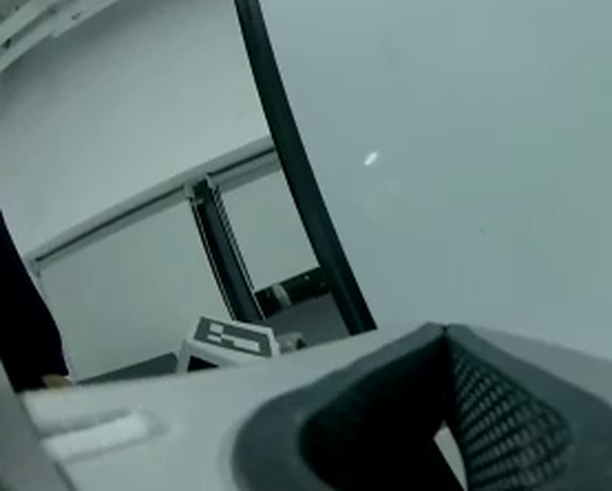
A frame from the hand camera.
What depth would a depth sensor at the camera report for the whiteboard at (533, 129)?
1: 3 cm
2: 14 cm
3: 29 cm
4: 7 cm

3

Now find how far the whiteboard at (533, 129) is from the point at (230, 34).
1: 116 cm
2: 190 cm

2

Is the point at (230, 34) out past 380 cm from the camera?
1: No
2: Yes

1

